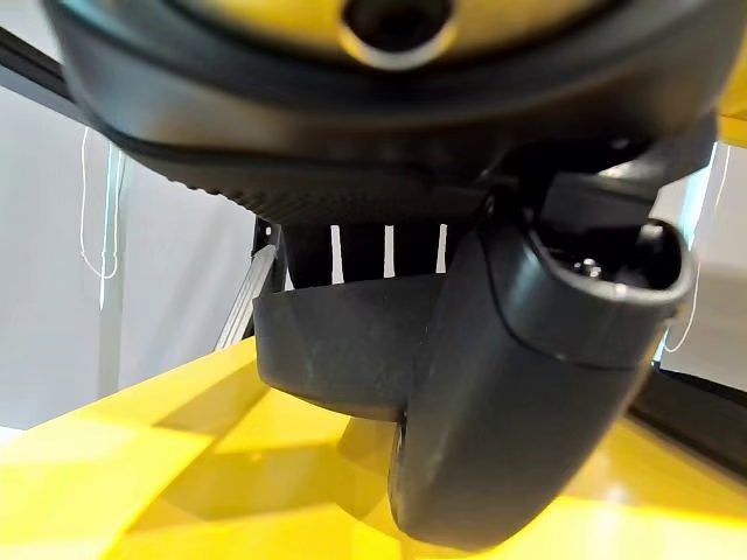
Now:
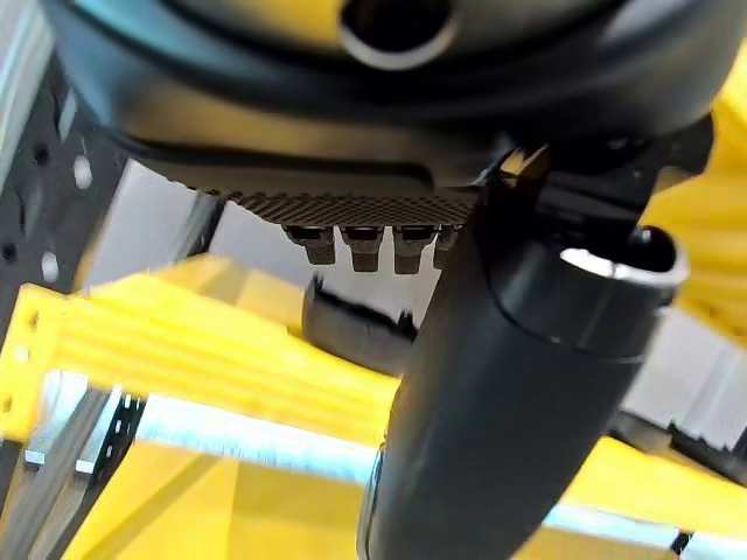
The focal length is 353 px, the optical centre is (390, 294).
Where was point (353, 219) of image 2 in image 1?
on the gripper
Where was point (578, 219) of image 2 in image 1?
on the gripper
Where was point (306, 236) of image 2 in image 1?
on the gripper
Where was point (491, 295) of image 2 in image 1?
on the gripper
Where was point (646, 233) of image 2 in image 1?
on the gripper
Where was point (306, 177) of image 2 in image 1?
on the gripper
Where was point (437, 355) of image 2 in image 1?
on the gripper
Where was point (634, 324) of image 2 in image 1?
on the gripper
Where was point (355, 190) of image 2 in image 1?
on the gripper
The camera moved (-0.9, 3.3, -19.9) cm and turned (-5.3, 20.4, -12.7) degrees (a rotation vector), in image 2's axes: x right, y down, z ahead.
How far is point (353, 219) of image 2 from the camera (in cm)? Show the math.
Same point in image 1: it moves with the camera, so can't triangulate
Estimated depth ≈ 10.2 cm
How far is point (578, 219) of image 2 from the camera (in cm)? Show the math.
Same point in image 1: it moves with the camera, so can't triangulate
Estimated depth ≈ 5.3 cm
